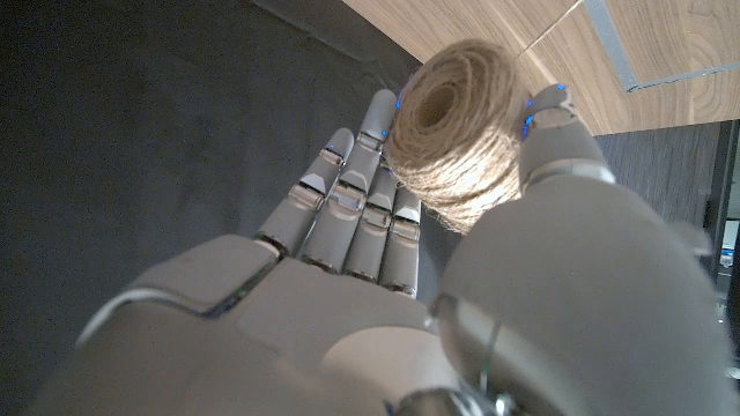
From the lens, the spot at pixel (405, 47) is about 48.2 centimeters away.
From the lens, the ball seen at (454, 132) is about 10.1 centimeters away.
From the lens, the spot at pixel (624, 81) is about 46.6 centimeters away.
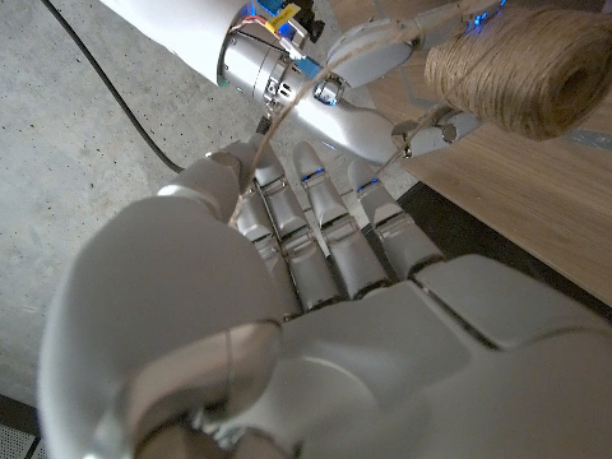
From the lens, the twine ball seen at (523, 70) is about 19.3 centimeters away.
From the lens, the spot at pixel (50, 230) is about 73.6 centimeters away.
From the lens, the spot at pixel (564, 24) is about 18.3 centimeters away.
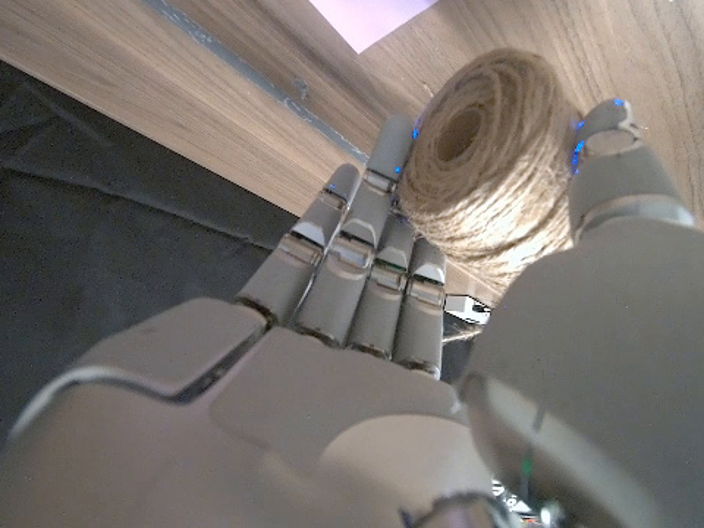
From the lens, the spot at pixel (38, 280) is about 43.1 centimeters away.
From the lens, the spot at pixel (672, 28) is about 17.6 centimeters away.
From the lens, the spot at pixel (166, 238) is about 50.4 centimeters away.
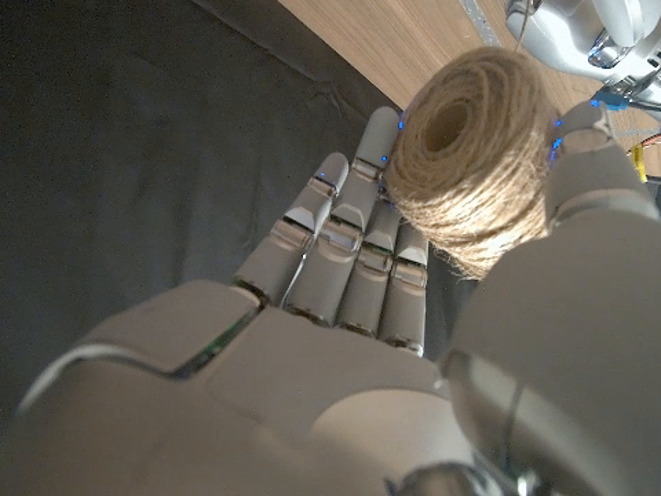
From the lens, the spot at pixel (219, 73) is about 47.1 centimeters away.
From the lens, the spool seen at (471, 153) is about 9.6 centimeters away.
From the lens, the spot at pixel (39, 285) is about 41.1 centimeters away.
